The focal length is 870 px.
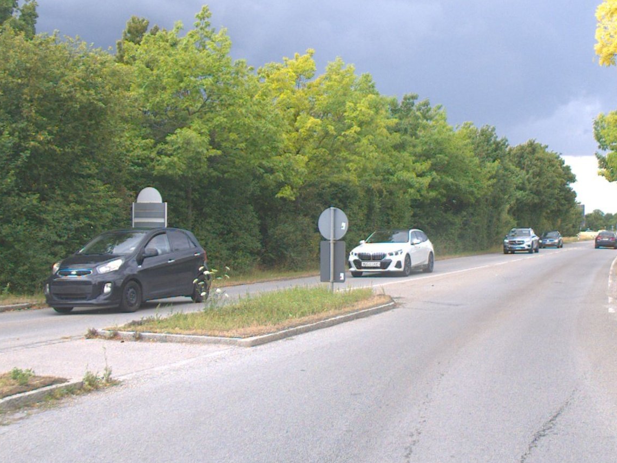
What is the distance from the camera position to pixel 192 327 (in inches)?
445

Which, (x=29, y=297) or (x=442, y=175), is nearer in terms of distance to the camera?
(x=29, y=297)

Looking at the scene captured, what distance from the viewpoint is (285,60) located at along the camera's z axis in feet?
114

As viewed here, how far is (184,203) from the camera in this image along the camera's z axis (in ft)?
86.8

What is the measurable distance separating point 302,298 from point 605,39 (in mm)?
6116

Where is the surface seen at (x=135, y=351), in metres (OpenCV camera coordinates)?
(-1.93, 1.28, 9.86)

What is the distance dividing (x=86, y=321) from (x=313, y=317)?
3.44 m

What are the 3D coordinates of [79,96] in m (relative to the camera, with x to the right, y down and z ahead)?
(-4.90, -2.76, 18.89)

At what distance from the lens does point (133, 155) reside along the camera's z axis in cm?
2273

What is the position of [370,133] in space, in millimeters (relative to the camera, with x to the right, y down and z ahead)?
(2438, -3676, 34362)

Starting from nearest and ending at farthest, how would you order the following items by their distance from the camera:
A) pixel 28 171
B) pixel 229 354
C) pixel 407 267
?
pixel 229 354, pixel 28 171, pixel 407 267

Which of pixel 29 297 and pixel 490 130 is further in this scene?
pixel 490 130

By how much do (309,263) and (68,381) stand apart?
2567 centimetres

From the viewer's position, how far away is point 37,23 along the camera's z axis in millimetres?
24529

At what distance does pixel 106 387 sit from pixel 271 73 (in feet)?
71.0

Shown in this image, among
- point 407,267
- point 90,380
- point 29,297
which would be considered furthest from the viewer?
point 407,267

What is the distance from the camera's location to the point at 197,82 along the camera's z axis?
983 inches

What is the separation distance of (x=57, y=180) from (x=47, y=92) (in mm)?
2532

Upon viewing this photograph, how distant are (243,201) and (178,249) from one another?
17.0 metres

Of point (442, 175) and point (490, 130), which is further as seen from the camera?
point (490, 130)

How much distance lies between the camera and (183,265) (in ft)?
55.9

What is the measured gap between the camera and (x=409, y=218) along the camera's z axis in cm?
4713

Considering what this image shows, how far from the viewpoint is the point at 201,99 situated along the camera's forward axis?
29.1 m
